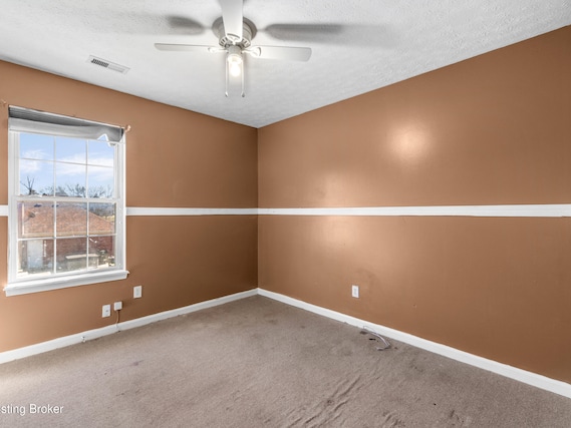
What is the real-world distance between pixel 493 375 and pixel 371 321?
1058 millimetres

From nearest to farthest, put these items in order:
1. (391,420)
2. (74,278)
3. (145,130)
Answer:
1. (391,420)
2. (74,278)
3. (145,130)

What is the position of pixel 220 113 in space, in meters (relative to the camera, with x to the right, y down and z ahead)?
(-0.86, -1.31, 3.62)

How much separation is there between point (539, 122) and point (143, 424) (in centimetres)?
335

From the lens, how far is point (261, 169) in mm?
4237

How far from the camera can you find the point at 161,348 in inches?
101

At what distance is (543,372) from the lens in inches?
82.5

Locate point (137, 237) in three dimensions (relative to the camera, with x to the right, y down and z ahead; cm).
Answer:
(-165, 26, 304)

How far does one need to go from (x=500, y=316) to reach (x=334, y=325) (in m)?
1.51

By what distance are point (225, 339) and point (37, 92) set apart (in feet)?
9.43

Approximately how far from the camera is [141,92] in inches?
115

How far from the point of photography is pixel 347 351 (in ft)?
8.51

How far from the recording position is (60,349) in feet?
8.17

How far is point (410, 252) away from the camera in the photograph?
276 centimetres

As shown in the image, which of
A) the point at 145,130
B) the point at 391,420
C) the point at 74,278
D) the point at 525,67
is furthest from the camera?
the point at 145,130

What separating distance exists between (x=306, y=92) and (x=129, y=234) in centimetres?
246

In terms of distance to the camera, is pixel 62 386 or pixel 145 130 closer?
pixel 62 386

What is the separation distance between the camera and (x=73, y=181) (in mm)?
2689

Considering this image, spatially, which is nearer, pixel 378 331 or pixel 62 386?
pixel 62 386

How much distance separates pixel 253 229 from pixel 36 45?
118 inches

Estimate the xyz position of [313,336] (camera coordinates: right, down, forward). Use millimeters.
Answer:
(282, 1256, 2886)

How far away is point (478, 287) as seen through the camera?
7.79 ft
